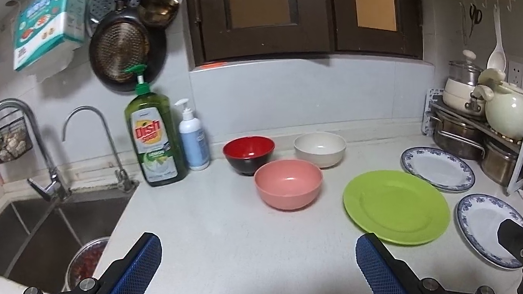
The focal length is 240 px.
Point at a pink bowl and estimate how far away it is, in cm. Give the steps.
Location: (287, 184)
Edges: (255, 184), (320, 184)
Span in the image = 320 − 255 = 65 px
True span ≈ 12.5 cm
Depth = focal length × true span / span in the image = 240 × 12.5 / 65 = 46.2 cm
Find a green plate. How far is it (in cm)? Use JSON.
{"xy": [398, 207], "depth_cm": 39.1}
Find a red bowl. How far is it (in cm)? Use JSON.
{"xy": [243, 160], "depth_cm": 50.2}
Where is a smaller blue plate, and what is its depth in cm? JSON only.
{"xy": [441, 168], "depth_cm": 48.5}
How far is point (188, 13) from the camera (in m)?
0.517
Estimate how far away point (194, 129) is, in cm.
55.2
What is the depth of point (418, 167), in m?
0.504
